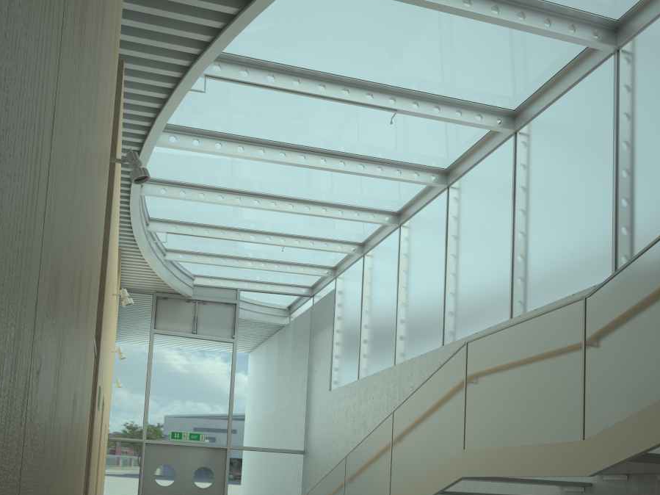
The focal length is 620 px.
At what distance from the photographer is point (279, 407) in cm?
1513

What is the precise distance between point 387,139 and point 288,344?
24.9ft

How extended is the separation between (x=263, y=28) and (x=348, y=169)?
2954mm

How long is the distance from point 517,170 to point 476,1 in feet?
7.88

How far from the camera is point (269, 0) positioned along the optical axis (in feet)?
19.9

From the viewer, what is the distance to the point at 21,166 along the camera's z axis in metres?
0.80

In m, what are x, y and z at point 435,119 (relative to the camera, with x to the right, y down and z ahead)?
(1.30, -1.50, 8.52)

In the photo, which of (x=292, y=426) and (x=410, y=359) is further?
(x=292, y=426)

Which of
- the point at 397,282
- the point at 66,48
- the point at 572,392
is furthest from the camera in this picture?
the point at 397,282

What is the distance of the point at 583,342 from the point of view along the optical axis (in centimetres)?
433

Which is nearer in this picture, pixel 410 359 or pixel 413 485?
pixel 413 485

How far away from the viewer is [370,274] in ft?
42.2

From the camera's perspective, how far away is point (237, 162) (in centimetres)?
1005

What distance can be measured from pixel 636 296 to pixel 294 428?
39.8 feet

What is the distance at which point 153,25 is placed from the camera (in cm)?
638

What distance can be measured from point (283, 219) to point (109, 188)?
7718mm

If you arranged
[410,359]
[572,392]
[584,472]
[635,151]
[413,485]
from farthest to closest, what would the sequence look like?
[410,359], [635,151], [413,485], [572,392], [584,472]

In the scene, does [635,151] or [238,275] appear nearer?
[635,151]

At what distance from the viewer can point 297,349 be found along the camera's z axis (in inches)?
622

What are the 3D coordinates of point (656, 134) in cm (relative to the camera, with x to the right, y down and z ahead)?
(306, -100, 646)

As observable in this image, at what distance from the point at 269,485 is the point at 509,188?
935 cm

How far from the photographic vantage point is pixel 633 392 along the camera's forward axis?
3804 mm

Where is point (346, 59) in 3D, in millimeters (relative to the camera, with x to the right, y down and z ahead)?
(181, -1975, 7767)
